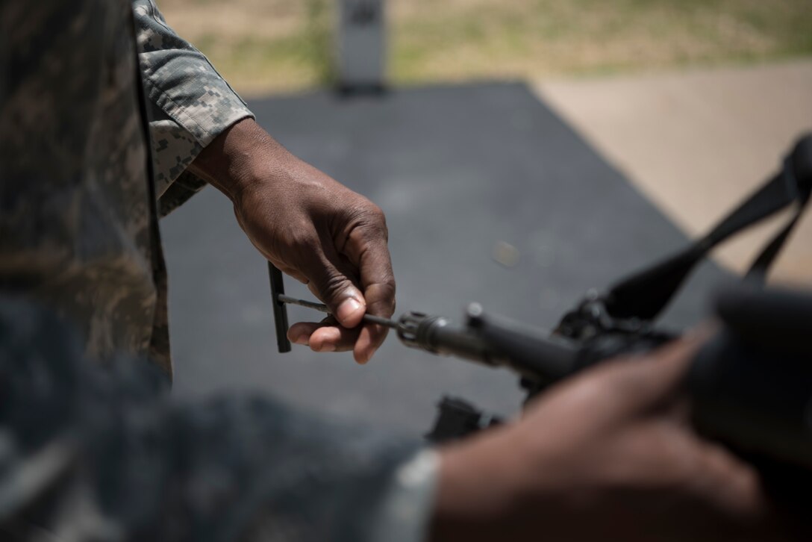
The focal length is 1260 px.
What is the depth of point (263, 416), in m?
0.569
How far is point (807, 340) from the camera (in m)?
0.517
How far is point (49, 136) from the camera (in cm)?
64.3
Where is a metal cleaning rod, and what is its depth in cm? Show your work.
Pixel: (326, 310)
Edge pixels: (276, 296), (396, 324)
Size in the image = √((396 - 276)² + (324 - 296)²) = 123 px
Actual size ≈ 8.2 cm
Distance from the camera = focal length · actual size / size in the image = 1260 · 8.2 / 123 = 84.0 cm
